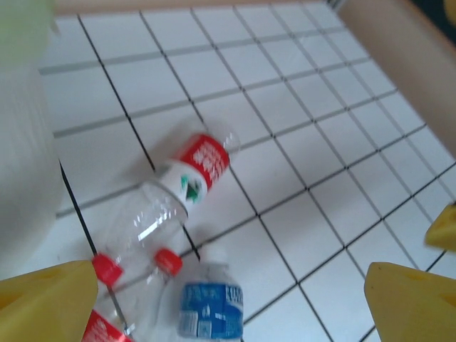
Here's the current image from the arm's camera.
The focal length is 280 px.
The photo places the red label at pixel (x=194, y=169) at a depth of 0.312 m.
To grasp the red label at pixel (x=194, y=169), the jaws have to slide left.
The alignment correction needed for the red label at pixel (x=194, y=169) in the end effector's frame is 0.039 m left and 0.064 m down.
